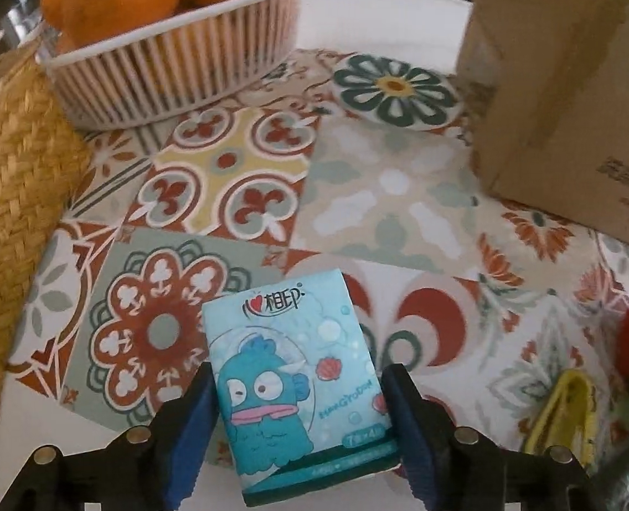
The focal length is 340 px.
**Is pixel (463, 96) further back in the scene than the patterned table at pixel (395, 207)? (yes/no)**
Yes.

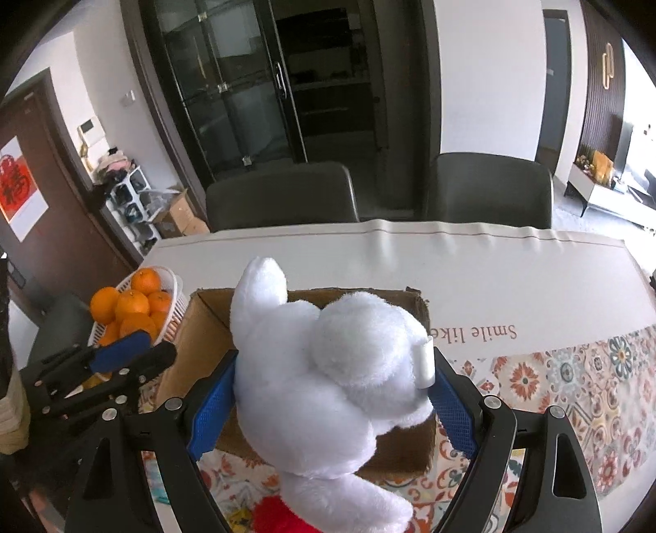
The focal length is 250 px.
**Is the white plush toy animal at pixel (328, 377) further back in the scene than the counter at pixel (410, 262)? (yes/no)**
No.

